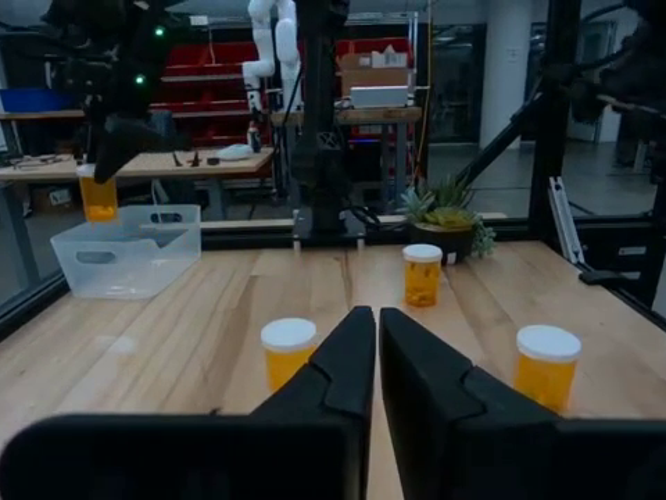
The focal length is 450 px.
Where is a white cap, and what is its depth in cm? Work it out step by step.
Pixel: (550, 345)
Endpoints: (518, 343), (580, 343)
Size in the image = 580 - 518 = 62 px
True size ≈ 4.6 cm
Depth = focal length * true size / size in the image = 450 * 4.6 / 62 = 33.4 cm
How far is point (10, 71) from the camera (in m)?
3.624
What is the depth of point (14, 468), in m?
0.035
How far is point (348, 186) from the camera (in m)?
0.756
